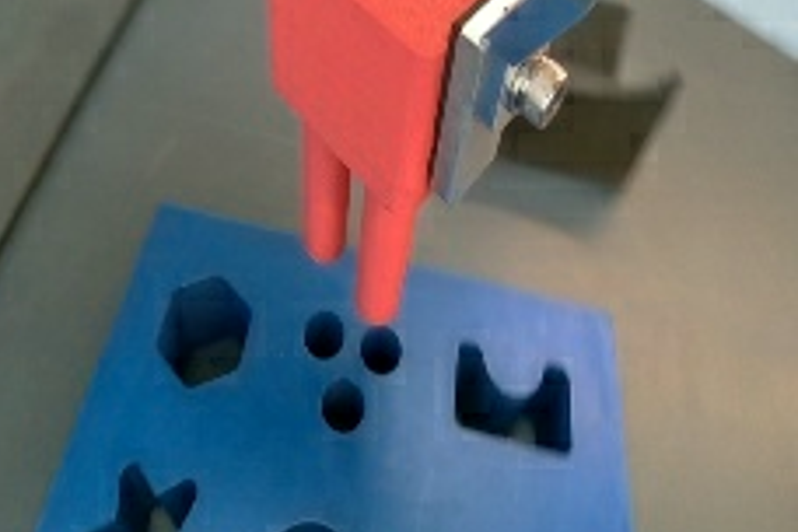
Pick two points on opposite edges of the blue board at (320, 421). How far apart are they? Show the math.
Physical span ~ 23.3 cm
Opposite edges: (78, 421), (621, 421)
Span in pixels = 621 - 78 = 543 px
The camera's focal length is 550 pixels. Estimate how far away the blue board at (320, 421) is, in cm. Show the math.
Distance from the camera = focal length * physical span / span in pixels = 550 * 23.3 / 543 = 23.6 cm
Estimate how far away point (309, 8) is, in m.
0.125
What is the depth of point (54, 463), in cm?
26.9
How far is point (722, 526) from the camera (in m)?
0.267
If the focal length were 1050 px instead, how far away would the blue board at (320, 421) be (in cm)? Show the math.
Distance from the camera = focal length * physical span / span in pixels = 1050 * 23.3 / 543 = 45.1 cm
